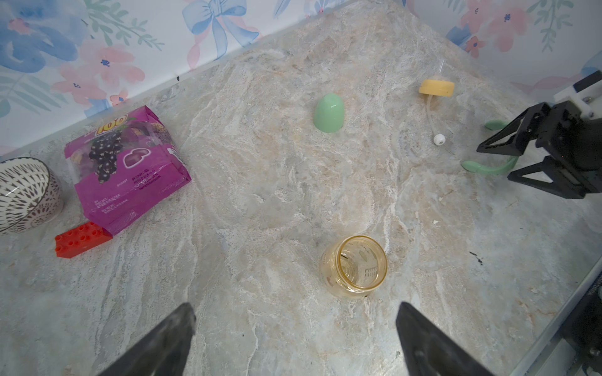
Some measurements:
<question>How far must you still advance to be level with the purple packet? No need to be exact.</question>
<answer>9 inches.</answer>
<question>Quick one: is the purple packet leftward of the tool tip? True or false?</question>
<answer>True.</answer>
